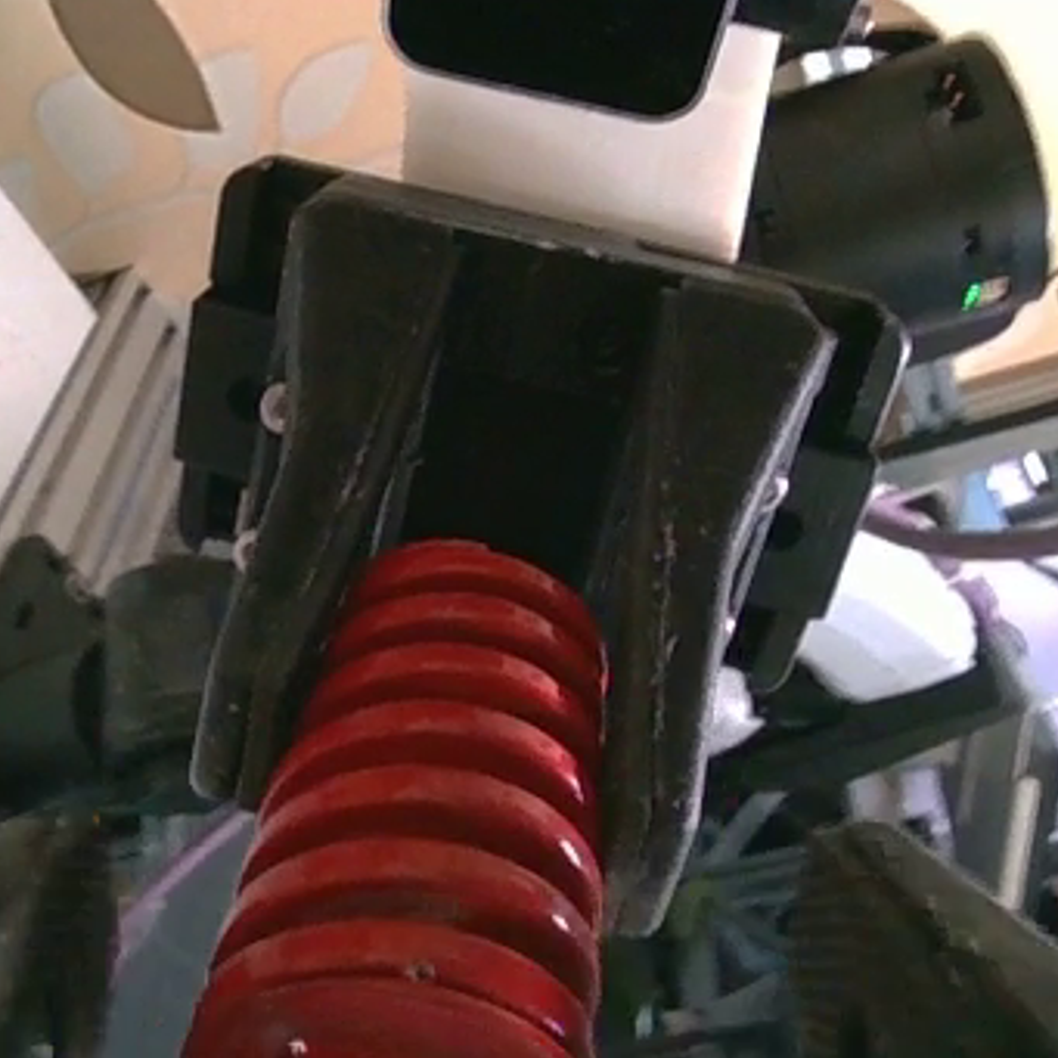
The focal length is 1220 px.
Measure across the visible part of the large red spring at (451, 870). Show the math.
True size ≈ 2.9 cm
Endpoints: (245, 865), (599, 875)
Apparent size = sqrt((599 - 245)^2 + (875 - 865)^2) = 354 px
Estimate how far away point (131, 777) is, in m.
0.444
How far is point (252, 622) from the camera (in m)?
0.123
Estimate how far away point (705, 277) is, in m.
0.150
